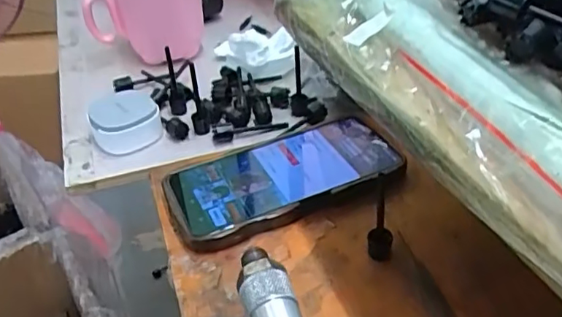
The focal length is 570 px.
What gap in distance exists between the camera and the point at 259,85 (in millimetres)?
514

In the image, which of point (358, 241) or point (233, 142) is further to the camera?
point (233, 142)

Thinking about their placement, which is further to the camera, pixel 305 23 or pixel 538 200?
pixel 305 23

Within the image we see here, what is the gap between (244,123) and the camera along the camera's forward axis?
0.470 m

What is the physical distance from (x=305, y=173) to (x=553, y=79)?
0.189 m

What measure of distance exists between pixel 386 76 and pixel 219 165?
0.183 m

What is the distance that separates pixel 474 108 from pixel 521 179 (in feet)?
0.130

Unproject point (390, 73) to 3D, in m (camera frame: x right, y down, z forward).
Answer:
(0.051, -0.040, 0.265)

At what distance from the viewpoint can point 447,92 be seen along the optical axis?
237mm

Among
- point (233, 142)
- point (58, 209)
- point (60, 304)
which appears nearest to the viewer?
point (233, 142)

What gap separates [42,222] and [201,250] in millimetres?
514

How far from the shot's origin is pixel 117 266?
0.935 metres

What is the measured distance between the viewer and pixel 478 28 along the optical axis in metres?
0.274

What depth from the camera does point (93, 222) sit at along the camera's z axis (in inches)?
41.56

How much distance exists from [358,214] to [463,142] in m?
0.175

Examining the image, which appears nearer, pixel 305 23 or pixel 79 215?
pixel 305 23

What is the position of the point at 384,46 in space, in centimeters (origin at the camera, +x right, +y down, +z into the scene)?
(5.1, -5.5, 27.9)

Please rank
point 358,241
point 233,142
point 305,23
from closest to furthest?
1. point 305,23
2. point 358,241
3. point 233,142

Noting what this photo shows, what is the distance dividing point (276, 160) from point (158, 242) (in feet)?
3.315

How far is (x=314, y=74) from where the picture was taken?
48.0 centimetres

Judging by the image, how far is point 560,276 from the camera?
0.171 m

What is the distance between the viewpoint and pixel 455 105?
0.230 m

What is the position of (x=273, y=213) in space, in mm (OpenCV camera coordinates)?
(-5, 37, 379)
